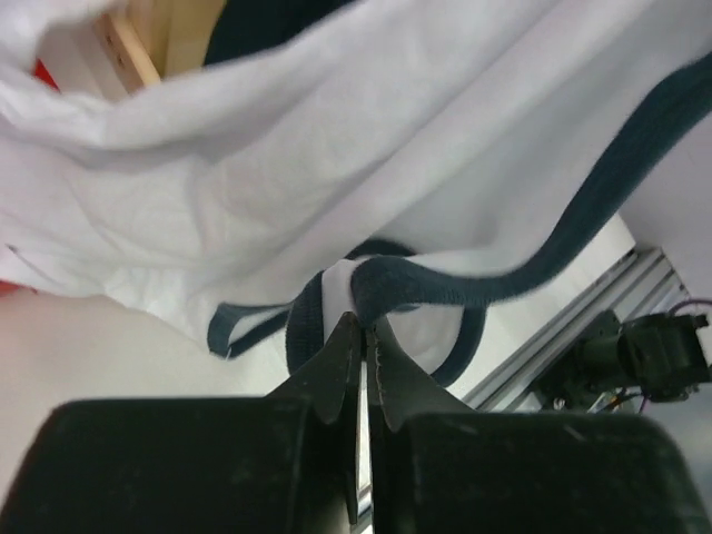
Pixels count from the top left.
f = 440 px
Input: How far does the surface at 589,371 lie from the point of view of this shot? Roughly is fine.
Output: 52 centimetres
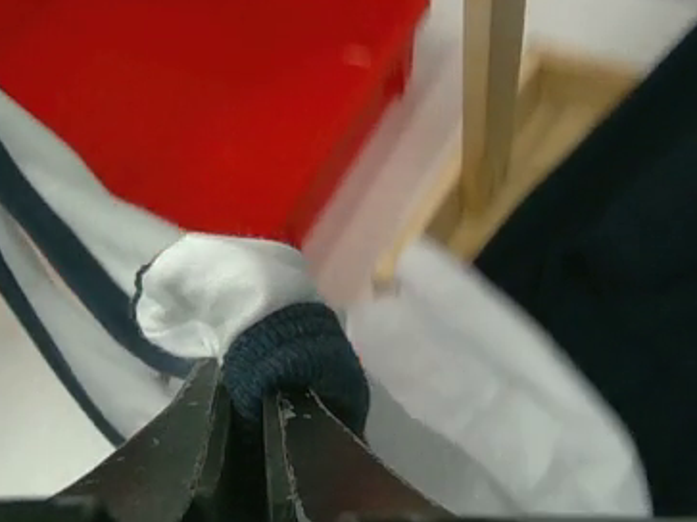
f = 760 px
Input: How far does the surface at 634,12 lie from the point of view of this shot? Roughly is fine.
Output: 67 centimetres
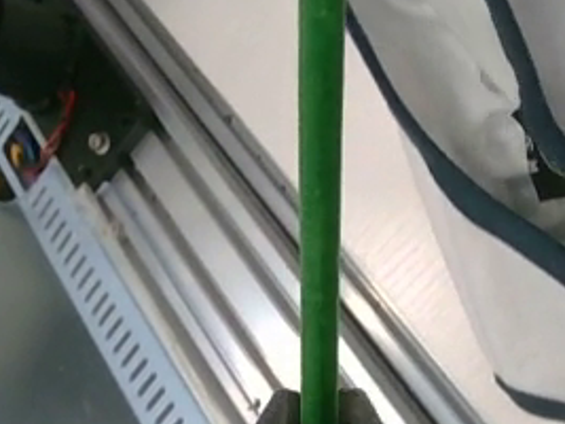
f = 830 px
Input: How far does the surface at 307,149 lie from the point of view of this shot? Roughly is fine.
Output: 11 centimetres
